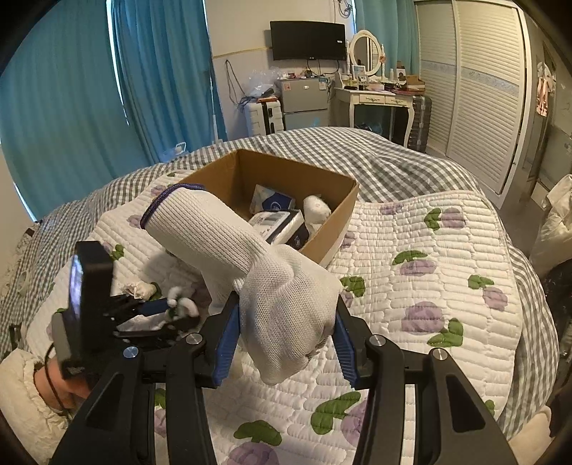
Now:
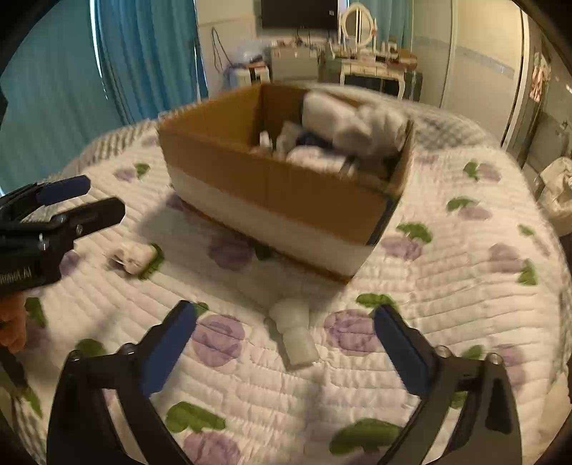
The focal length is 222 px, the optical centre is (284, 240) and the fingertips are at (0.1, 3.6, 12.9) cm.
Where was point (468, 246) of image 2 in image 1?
[392, 302]
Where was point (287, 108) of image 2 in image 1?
[263, 173]
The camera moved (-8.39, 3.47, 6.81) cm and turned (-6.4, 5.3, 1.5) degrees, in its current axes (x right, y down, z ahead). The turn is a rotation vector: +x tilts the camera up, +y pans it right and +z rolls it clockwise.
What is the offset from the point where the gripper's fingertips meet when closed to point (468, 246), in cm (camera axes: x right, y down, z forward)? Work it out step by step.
Same point in image 1: (392, 302)
Lens distortion: too large to triangulate
Estimated depth ≈ 16.4 cm
Right of the camera ≈ 18.4 cm
Down from the camera ≈ 0.6 cm
From the fingertips = (right, down, depth) − fingertips = (18.4, 0.6, 16.4) − (0.1, 3.6, 12.9) = (18.3, -3.0, 3.5) cm
Would the fingertips close on that exact spot? no
